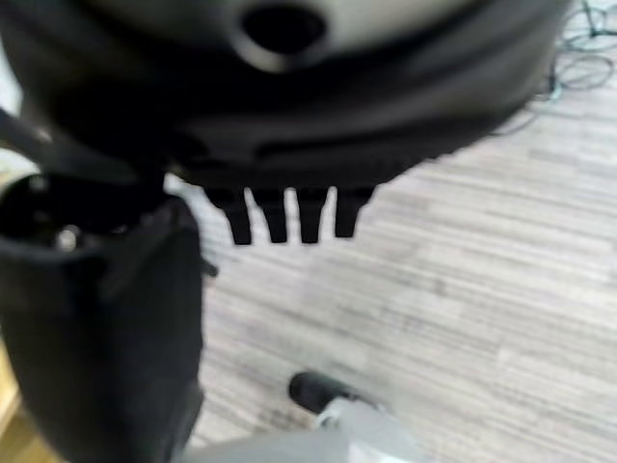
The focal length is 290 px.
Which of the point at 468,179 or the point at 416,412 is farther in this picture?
the point at 468,179

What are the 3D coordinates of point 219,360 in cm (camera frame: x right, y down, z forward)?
(-17.7, 24.1, 59.1)

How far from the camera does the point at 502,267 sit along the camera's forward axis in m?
0.548

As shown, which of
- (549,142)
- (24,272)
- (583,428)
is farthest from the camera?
(549,142)

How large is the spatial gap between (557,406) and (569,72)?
71.6 cm

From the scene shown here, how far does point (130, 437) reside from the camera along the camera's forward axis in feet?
0.229

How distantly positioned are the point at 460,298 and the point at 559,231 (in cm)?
23.3

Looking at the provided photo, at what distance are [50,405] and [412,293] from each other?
22.44 inches

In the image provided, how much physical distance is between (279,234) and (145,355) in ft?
0.268

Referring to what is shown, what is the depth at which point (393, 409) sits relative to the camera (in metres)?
0.502

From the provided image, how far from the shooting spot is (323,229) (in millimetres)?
647

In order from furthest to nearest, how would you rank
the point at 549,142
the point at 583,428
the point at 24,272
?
the point at 549,142
the point at 583,428
the point at 24,272

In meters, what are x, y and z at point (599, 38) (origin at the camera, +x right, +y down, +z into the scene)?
(0.711, -0.495, 0.677)

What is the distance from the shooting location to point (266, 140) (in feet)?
0.179

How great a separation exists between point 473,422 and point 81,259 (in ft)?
1.975

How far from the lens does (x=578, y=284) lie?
51.5 cm

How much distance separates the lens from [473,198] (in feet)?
1.986

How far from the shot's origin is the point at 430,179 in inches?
25.12

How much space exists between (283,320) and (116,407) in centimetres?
54.3

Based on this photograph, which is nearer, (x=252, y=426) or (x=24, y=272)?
(x=24, y=272)

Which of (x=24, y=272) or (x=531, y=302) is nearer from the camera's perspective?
(x=24, y=272)

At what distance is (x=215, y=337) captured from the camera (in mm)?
609

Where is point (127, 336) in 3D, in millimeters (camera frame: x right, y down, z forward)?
(-37, 20, 61)
